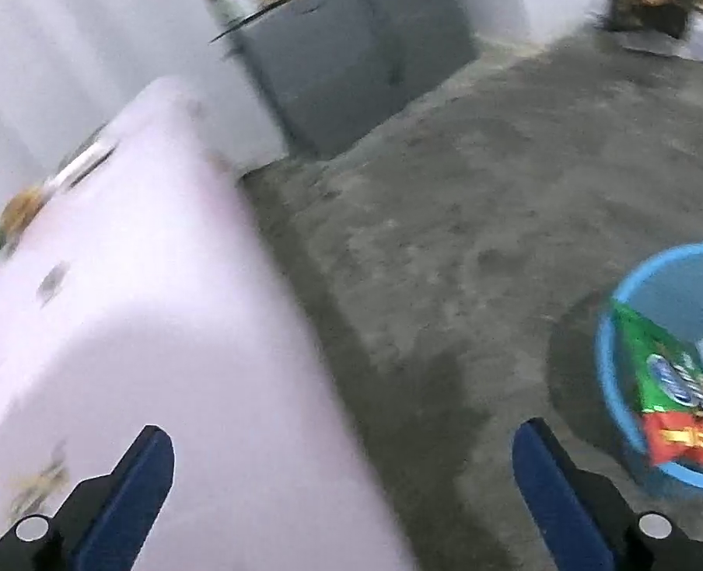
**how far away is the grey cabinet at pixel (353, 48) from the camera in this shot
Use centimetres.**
102.8

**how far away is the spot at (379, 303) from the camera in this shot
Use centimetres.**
82.6

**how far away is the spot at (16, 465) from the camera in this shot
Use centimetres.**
20.6

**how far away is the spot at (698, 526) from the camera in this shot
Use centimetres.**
39.5

